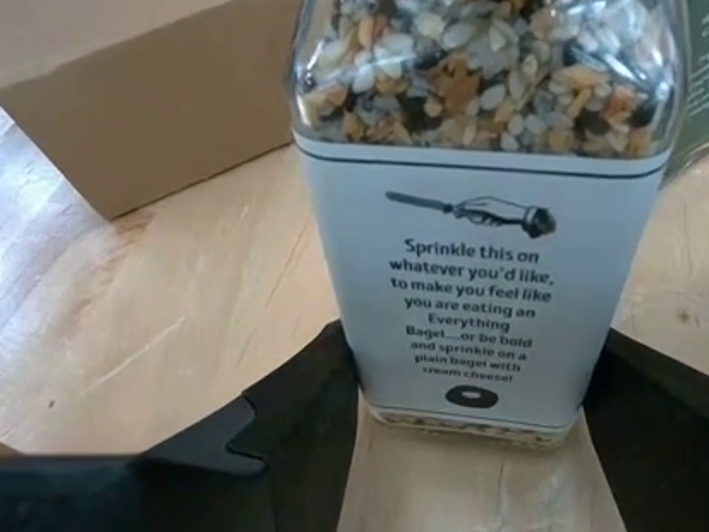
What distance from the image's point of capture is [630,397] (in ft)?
0.25

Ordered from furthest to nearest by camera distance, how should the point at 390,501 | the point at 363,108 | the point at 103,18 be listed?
the point at 103,18 → the point at 390,501 → the point at 363,108

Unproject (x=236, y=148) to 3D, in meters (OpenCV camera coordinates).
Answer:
(-0.040, -0.040, 0.193)

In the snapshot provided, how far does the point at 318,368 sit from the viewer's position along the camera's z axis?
84 mm

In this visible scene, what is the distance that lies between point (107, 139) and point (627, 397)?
15.8 cm

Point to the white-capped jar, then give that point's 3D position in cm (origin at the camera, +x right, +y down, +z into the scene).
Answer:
[479, 184], at (1.5, -0.9, 6.3)

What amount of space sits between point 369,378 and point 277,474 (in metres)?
0.04

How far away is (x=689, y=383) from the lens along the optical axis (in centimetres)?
7.1

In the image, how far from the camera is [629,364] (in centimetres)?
7.9

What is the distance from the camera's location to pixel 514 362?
87 mm

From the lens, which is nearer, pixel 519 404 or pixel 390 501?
pixel 519 404

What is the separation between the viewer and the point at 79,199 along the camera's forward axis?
209 mm

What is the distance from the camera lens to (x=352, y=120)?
6.2 cm

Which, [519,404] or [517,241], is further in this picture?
[519,404]

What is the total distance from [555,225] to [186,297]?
13.1 cm

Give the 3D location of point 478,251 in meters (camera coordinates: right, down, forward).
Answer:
(0.016, -0.002, 0.070)

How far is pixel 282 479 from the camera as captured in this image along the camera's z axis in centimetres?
6.5

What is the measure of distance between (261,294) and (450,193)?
0.11 m
